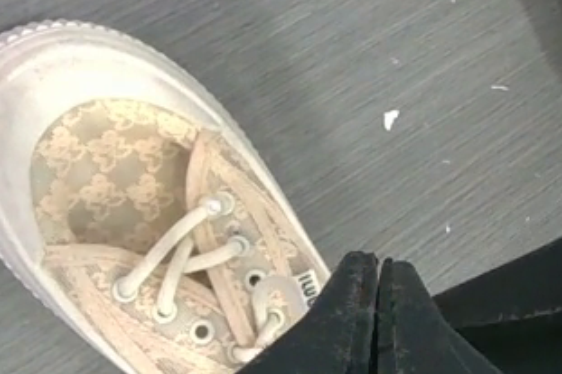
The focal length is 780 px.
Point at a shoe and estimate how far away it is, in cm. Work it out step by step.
Position in the image: (107, 176)
Opposite edges: (25, 283), (223, 109)
Size in the image = √((223 − 25)² + (283 − 109)²) = 264 px
True size ≈ 9.0 cm
Depth = focal length × true size ÷ size in the image = 780 × 9.0 ÷ 264 = 26.6 cm
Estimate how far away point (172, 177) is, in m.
0.292
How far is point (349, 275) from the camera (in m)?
0.128
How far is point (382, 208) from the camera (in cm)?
37.1
